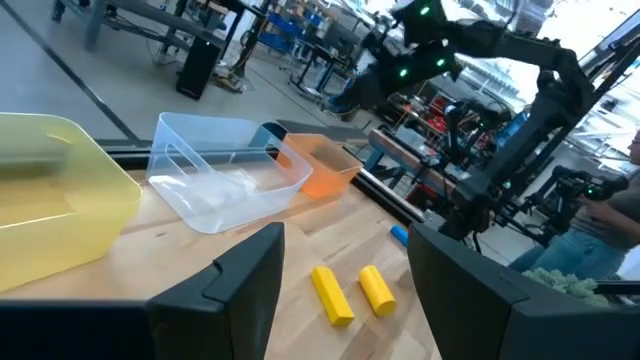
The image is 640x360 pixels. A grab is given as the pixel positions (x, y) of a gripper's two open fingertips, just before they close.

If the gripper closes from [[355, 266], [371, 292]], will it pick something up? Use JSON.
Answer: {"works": false, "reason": "finger_hits_object"}

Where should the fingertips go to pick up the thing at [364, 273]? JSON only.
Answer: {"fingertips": [[356, 272], [387, 318]]}

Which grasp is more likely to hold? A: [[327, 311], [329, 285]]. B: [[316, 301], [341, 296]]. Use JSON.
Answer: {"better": "B", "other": "too_narrow"}

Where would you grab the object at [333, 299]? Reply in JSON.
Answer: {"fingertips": [[308, 268], [344, 331]]}

